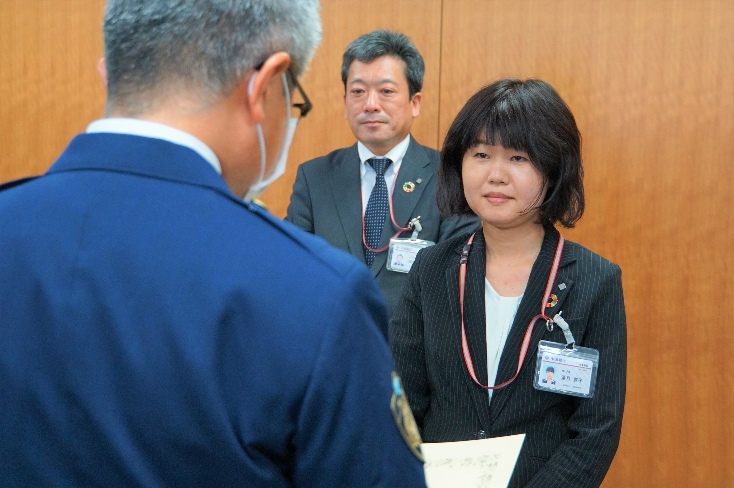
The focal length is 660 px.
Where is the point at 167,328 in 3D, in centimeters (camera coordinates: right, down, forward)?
(-20, 9, 67)

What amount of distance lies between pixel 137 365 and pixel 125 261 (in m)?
0.11

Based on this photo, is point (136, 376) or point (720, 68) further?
point (720, 68)

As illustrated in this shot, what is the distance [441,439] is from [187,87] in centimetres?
123

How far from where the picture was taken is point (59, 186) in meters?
0.73

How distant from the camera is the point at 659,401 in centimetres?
339

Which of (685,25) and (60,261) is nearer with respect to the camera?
(60,261)

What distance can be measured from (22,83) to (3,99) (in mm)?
159

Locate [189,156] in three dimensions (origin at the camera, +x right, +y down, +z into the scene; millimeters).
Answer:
(-197, -97, 733)

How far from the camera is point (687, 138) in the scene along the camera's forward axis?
337 cm

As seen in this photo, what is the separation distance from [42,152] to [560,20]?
3.11m

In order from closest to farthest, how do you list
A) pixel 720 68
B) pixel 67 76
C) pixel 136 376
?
pixel 136 376 < pixel 720 68 < pixel 67 76

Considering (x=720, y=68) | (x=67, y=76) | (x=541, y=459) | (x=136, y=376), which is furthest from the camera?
(x=67, y=76)

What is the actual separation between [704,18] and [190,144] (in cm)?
334

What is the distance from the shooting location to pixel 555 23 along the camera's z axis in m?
3.46

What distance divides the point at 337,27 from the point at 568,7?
49.0 inches

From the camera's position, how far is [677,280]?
3.37 meters

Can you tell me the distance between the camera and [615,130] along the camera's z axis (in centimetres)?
343

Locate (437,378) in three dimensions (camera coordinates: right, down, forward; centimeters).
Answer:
(18, 35, 172)

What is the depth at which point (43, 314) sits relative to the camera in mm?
689

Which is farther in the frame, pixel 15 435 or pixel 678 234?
pixel 678 234

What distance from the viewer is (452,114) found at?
3.61 meters

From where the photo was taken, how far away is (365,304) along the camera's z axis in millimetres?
708
